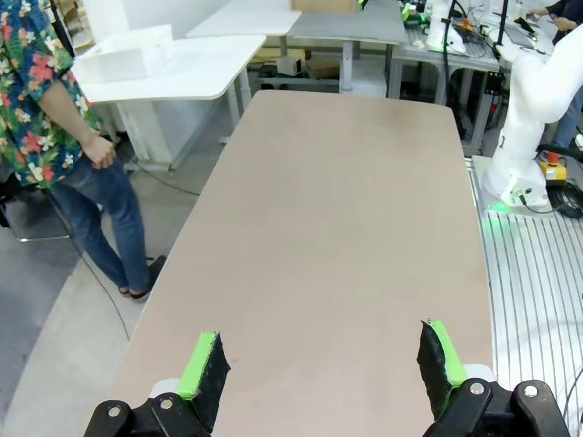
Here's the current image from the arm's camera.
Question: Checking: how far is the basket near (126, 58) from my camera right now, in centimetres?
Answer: ~121.7 centimetres

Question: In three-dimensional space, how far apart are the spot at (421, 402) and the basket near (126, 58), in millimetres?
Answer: ~1445 millimetres

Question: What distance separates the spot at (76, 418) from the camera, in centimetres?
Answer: ~123.0 centimetres

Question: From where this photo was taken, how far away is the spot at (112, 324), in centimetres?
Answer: ~157.1 centimetres

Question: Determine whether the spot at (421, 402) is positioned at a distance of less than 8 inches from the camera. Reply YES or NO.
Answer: NO

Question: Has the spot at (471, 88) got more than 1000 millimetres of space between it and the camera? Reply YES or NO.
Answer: YES

